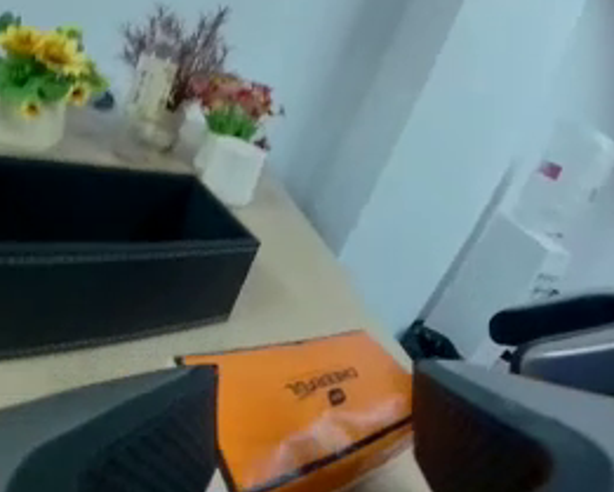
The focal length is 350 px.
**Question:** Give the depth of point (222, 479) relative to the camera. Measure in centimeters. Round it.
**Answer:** Point (222, 479) sits 14 centimeters from the camera.

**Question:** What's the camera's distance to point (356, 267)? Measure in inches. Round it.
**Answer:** In camera coordinates, point (356, 267) has a depth of 45 inches.

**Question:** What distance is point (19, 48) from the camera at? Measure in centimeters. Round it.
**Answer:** The z-distance from the camera to point (19, 48) is 33 centimeters.

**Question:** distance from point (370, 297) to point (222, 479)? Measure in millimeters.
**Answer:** A straight line from point (370, 297) to point (222, 479) would be 1151 millimeters long.

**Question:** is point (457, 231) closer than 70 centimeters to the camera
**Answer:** no

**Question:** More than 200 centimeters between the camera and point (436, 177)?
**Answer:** no

